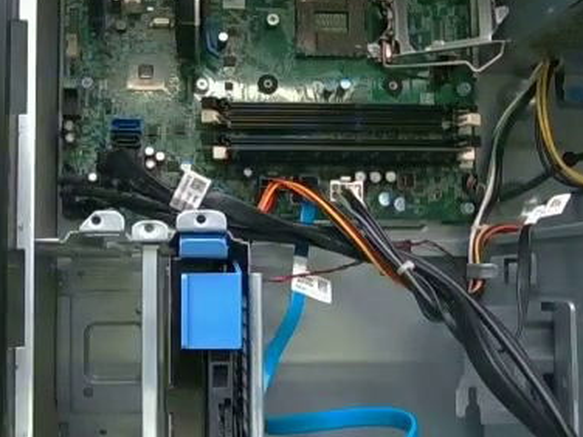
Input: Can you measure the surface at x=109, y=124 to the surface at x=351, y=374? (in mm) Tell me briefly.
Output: Roughly 207 millimeters in a straight line.
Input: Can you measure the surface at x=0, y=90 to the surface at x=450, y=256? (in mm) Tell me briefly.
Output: Roughly 273 millimeters in a straight line.
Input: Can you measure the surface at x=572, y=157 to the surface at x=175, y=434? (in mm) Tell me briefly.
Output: Roughly 309 millimeters in a straight line.
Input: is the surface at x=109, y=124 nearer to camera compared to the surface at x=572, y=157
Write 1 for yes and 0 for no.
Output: 1
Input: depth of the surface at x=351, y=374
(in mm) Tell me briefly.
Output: The surface at x=351, y=374 sits about 376 millimeters away.
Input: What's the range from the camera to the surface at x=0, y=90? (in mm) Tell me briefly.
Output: 188 millimeters or so.
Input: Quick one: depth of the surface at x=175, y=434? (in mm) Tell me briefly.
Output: It's about 208 millimeters away.
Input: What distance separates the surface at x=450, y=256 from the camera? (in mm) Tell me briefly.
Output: Looks like 378 millimeters.
